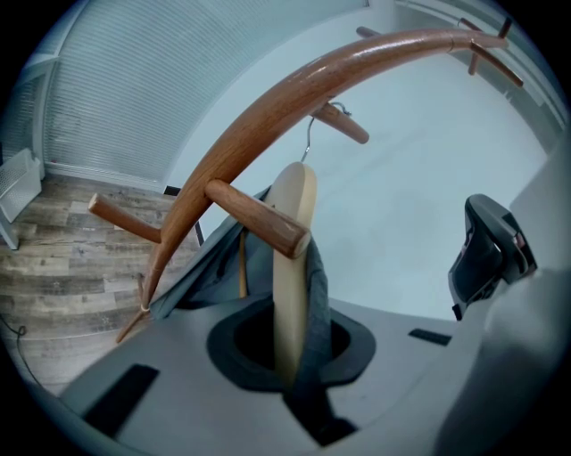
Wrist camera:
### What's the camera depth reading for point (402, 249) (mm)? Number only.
385

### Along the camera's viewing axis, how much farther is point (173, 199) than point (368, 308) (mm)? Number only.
361

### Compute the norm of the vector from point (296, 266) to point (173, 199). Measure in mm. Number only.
1089

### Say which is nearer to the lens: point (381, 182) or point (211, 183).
point (211, 183)

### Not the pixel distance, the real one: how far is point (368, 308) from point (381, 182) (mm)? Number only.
486

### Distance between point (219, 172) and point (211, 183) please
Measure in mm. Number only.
9

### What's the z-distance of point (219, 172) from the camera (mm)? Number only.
76

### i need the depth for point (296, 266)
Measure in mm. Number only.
84

